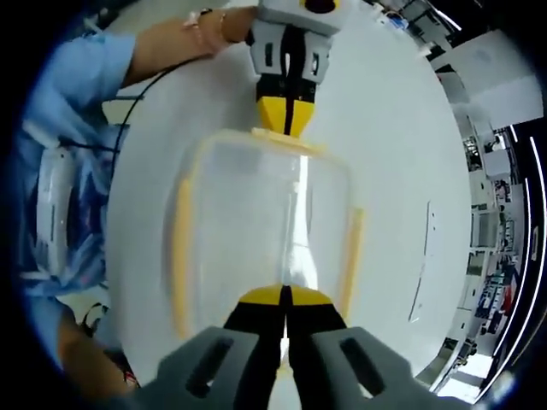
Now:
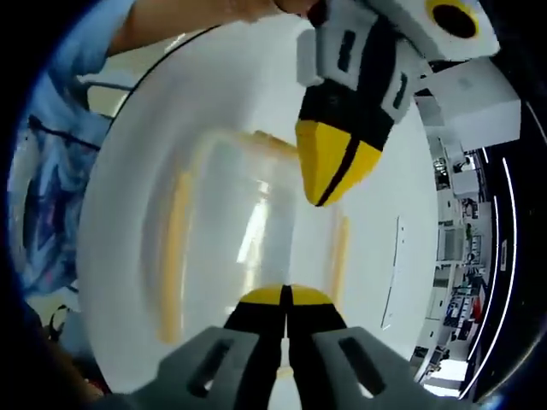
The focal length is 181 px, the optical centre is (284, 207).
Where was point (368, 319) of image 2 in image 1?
[395, 311]
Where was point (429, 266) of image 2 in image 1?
[461, 253]
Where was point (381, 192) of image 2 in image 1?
[409, 176]
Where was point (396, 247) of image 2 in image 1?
[426, 234]
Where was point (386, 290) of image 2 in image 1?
[416, 281]
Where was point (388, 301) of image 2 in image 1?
[417, 293]
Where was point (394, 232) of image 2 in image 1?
[424, 219]
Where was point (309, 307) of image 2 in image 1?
on the gripper
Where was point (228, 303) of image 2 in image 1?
hidden
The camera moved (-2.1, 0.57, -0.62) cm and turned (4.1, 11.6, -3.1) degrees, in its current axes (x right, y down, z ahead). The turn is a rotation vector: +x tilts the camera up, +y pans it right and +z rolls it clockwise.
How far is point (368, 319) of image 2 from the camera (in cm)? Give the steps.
Match in image 1: (395, 311)
Lens distortion: too large to triangulate
Depth ≈ 29.2 cm
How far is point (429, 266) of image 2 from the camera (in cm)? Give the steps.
Match in image 1: (461, 253)
Lens distortion: too large to triangulate
Depth ≈ 56.1 cm
